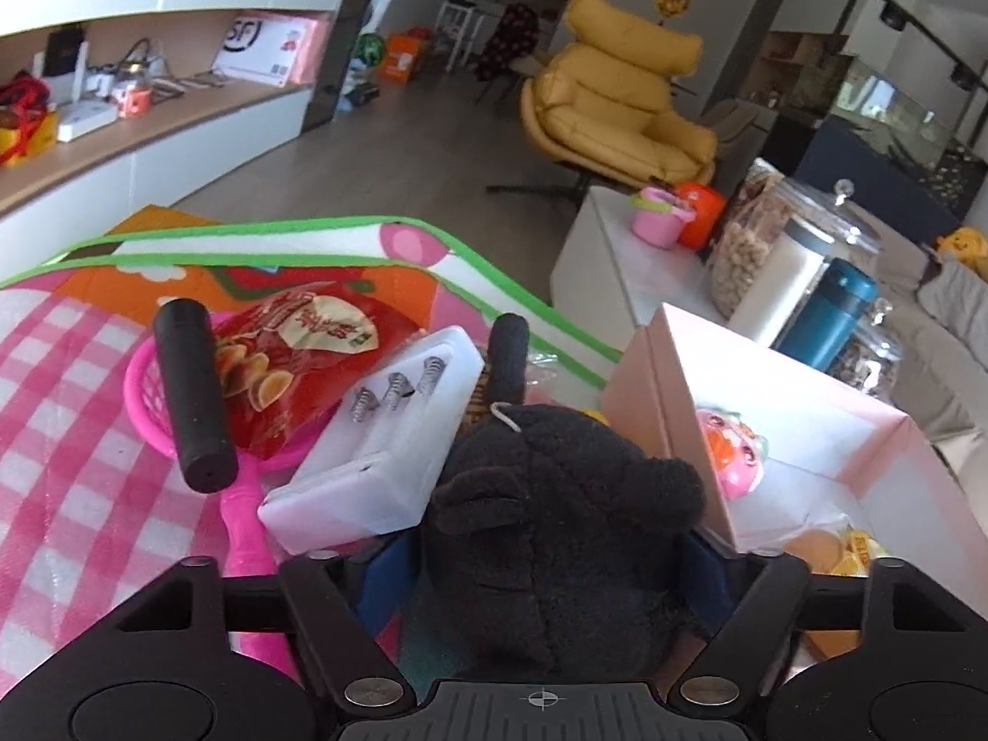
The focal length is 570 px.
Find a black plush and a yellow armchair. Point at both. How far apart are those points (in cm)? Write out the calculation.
Black plush: pixel (554, 526), depth: about 11.5 cm
Yellow armchair: pixel (605, 104), depth: about 213.7 cm
Gap across the image: about 122.8 cm
Depth gap = 213.7 - 11.5 = 202.2 cm
Total distance = sqrt(gap across the image^2 + depth gap^2) = sqrt(122.8^2 + 202.2^2) = 236.6 cm
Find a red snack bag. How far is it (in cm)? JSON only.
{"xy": [287, 358], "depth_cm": 18.0}
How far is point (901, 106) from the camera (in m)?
1.990
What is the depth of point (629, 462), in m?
0.122
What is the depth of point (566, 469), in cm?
12.0
